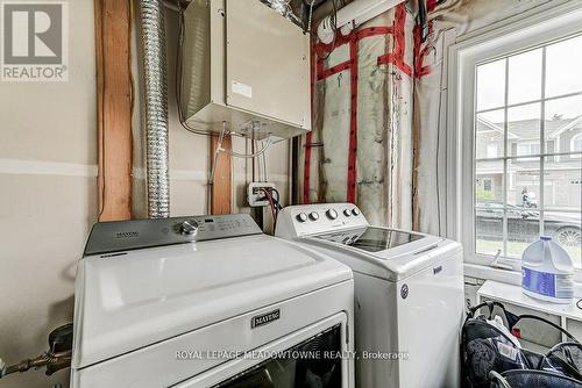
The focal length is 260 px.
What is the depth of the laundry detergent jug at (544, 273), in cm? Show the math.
Endpoints: (547, 236), (547, 301)
Physical span ≈ 34.7 cm
Apparent span = 301 - 236 = 65 px
Distance from the camera = focal length × physical span / apparent span = 260 × 34.7 / 65 = 138.8 cm
